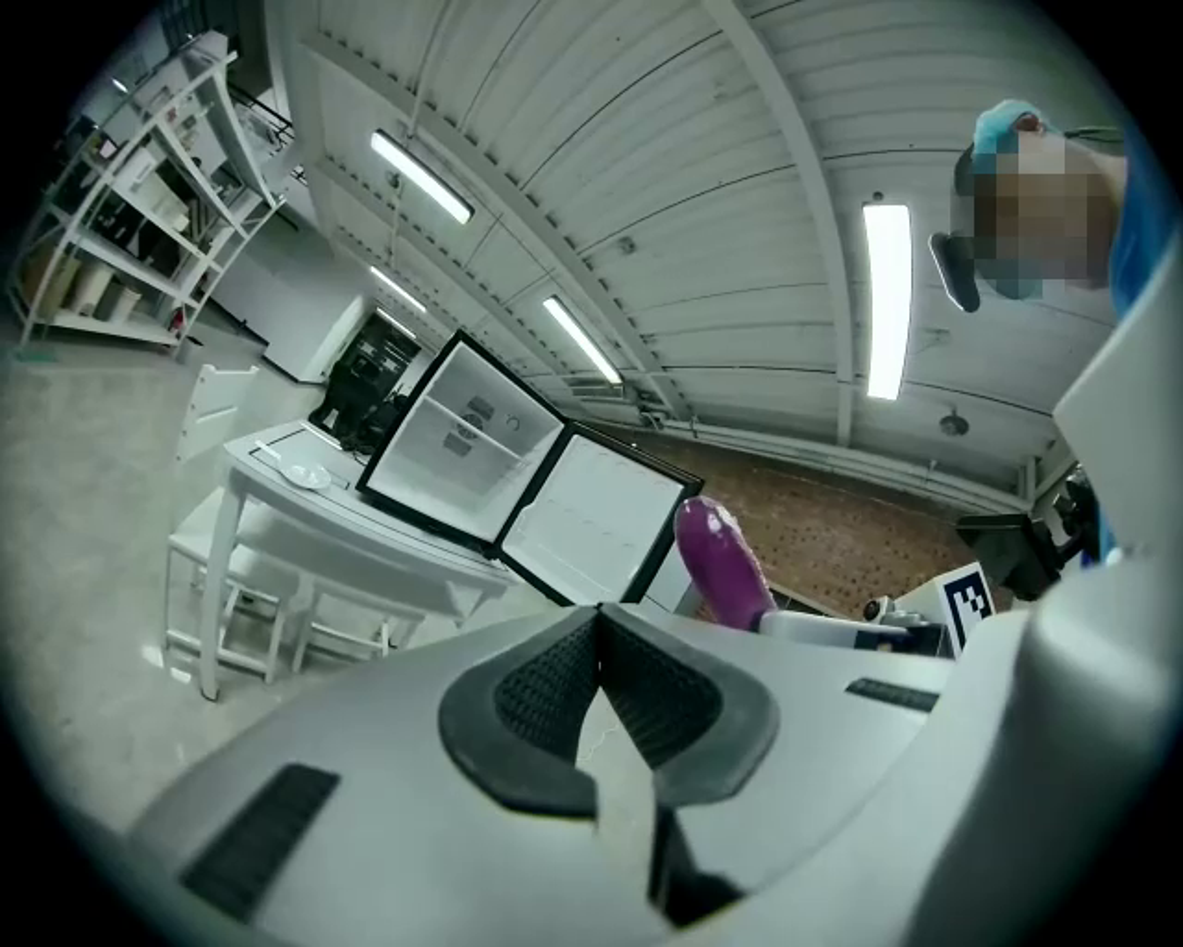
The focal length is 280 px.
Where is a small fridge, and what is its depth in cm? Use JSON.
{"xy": [483, 465], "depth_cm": 92.9}
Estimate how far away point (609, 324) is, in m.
2.573
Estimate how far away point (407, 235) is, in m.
2.533
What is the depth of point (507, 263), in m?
2.610
